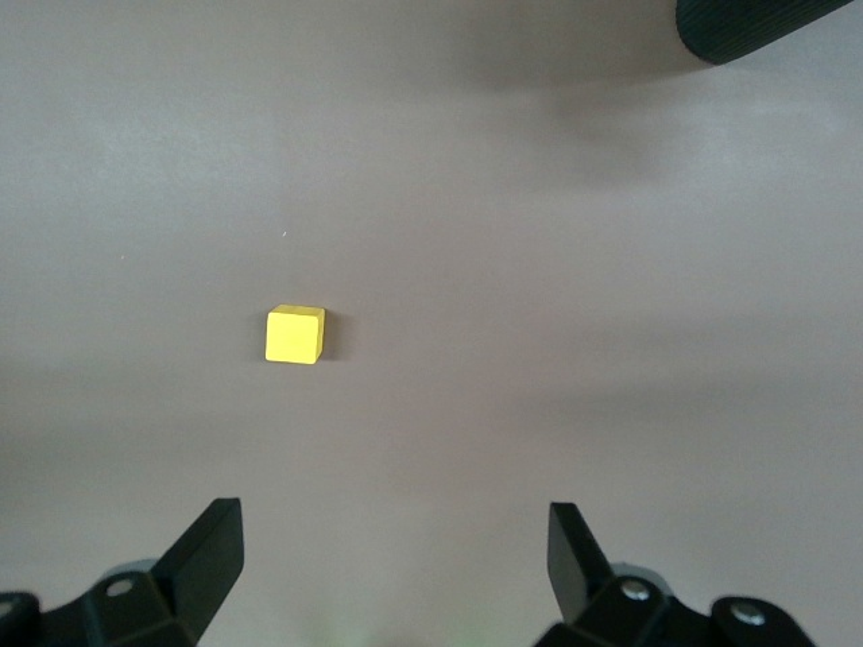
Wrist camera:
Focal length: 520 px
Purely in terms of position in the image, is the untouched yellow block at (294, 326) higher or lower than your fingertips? Higher.
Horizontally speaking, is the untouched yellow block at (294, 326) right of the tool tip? No.
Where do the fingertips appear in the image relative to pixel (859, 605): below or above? Above.
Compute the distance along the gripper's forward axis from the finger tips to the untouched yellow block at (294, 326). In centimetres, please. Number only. 36.0
